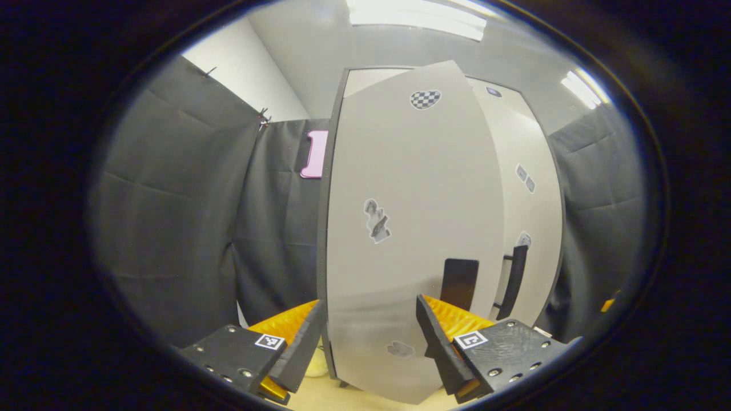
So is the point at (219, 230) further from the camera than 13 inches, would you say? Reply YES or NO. YES
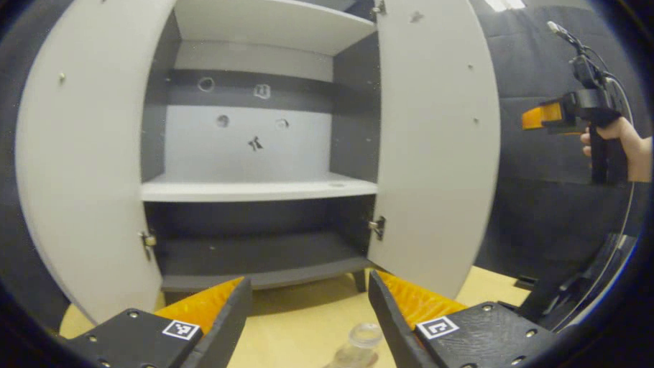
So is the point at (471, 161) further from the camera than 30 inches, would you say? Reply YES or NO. NO
